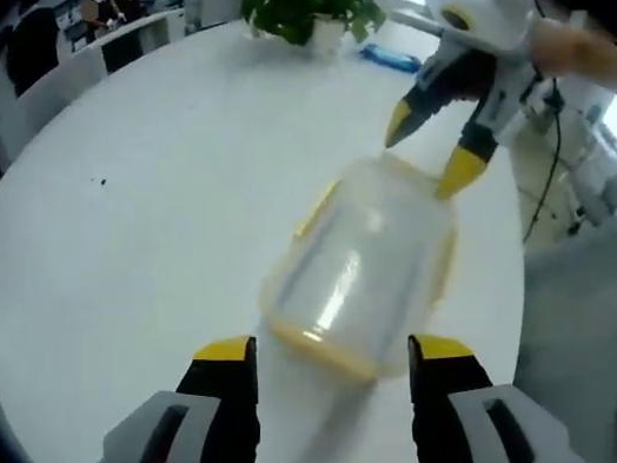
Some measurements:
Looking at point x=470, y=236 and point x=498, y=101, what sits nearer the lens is point x=498, y=101.
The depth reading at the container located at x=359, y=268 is 241 millimeters.
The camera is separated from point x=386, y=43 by 724 millimeters.
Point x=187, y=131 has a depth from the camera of 343 millimeters.
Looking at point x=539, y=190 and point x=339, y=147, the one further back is point x=539, y=190.
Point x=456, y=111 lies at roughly 456 millimeters from the camera.
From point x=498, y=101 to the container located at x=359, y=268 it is 194 millimeters.
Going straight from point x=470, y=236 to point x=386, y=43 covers 864 millimeters.
